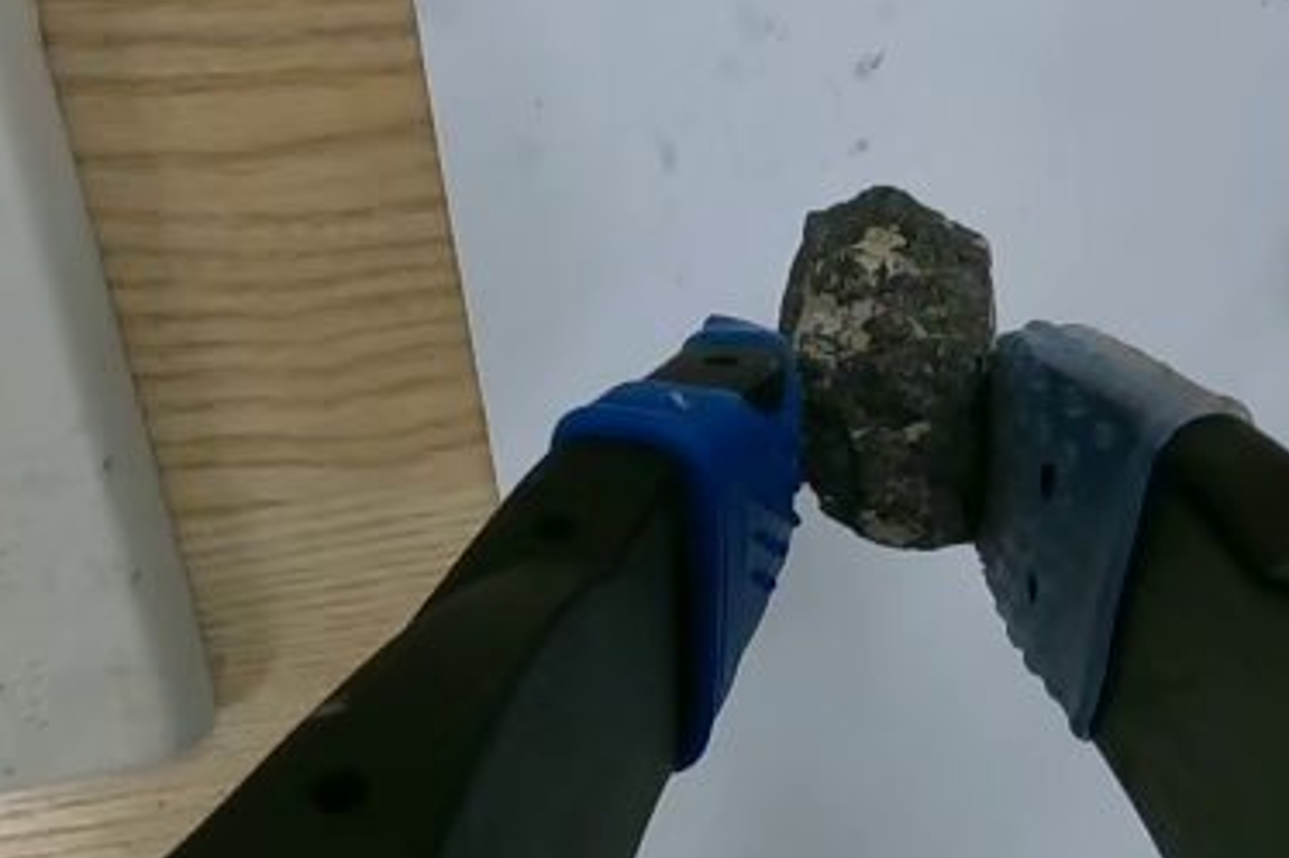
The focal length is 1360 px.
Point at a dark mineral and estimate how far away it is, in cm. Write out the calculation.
Location: (890, 284)
Edges: (887, 187), (887, 542)
Span in pixels = 542 − 187 = 355 px
Real span ≈ 3.7 cm
Distance from the camera = focal length × real span / span in pixels = 1360 × 3.7 / 355 = 14.2 cm
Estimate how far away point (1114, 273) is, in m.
0.165
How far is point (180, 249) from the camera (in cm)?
16.0
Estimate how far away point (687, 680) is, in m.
0.125
